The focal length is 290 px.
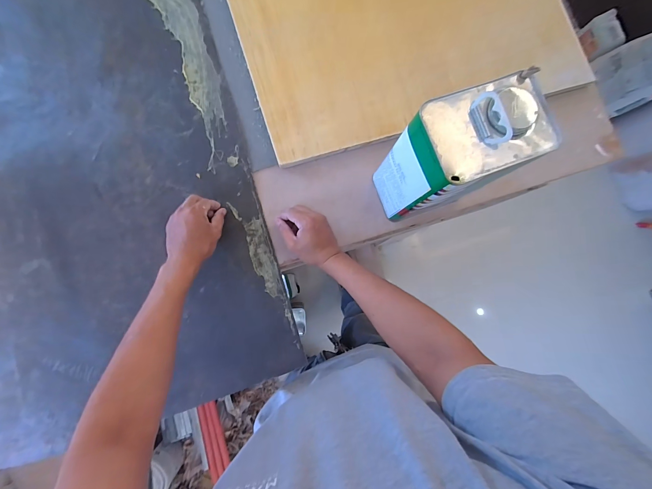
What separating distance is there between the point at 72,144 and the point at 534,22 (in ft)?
3.109

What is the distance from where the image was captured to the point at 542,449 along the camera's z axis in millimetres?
197

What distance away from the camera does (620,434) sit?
0.732 ft

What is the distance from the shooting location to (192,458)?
114.3cm

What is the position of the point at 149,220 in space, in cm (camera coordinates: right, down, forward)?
(-31.0, -4.2, 51.0)

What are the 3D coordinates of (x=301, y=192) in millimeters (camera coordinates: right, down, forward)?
(-47, -100, 553)

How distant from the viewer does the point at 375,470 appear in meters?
0.223

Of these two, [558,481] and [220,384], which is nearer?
[558,481]

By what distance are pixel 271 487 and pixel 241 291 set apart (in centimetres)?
31.0

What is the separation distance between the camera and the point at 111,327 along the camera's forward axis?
1.573ft

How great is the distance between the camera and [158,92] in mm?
533

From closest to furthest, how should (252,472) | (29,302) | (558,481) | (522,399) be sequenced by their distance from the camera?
(558,481) < (522,399) < (252,472) < (29,302)

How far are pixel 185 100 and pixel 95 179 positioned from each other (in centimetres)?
21.0

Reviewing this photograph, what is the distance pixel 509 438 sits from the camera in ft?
0.708

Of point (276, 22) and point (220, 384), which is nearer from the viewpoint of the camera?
point (220, 384)

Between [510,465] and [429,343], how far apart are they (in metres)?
0.166

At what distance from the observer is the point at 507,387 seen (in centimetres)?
25.5

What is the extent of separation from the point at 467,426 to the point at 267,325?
0.344 meters

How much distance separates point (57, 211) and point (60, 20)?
1.175ft

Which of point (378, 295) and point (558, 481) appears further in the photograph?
point (378, 295)

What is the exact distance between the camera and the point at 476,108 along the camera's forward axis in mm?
348

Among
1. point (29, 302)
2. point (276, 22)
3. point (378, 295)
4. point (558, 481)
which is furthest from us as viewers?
point (276, 22)

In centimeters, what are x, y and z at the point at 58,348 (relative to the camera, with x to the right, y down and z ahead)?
(-43.5, 16.8, 46.9)
